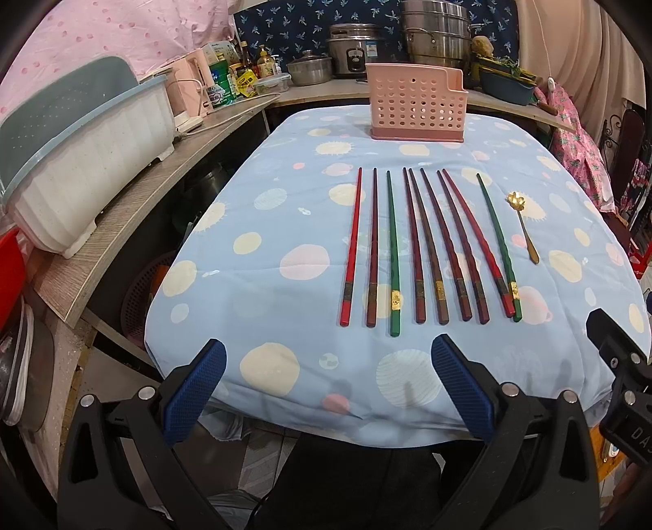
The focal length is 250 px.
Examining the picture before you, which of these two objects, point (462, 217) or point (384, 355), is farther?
point (462, 217)

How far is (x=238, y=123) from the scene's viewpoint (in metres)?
0.488

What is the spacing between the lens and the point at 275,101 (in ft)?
2.235

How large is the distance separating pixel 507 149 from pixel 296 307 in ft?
1.641

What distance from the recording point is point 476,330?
0.568 ft

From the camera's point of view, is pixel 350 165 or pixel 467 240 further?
pixel 350 165

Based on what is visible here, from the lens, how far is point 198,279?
25.0 cm

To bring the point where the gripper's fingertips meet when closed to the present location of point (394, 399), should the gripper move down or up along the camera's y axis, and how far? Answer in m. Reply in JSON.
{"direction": "down", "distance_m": 0.059}

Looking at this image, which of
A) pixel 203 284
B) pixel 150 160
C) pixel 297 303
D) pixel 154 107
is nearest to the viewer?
pixel 297 303

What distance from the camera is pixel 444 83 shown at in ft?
1.014

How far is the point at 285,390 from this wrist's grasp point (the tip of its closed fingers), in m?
0.075

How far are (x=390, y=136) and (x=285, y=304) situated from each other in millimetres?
366

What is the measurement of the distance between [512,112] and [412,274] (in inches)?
29.71

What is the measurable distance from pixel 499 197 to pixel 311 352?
12.08 inches

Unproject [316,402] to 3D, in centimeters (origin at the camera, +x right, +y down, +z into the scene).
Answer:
(-0.7, 9.8, 16.0)

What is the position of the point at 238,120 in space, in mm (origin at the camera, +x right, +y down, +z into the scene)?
(-204, -331, 484)

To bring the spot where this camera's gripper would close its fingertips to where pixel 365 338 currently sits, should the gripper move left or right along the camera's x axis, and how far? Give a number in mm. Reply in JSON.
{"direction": "right", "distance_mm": 30}

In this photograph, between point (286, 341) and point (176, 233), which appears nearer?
point (286, 341)

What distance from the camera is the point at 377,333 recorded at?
18.7cm

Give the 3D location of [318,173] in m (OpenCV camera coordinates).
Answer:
(-0.013, -0.132, 0.350)

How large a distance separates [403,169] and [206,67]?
27.52 inches

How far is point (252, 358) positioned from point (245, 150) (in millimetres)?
763

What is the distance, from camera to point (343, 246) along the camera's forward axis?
0.250 meters

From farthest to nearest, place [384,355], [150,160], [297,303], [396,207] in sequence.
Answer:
[150,160], [396,207], [297,303], [384,355]

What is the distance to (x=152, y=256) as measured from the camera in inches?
24.09

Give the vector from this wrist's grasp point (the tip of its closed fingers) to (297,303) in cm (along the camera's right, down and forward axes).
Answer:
(-2.5, 0.0, 8.4)

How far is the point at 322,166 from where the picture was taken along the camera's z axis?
36.1cm
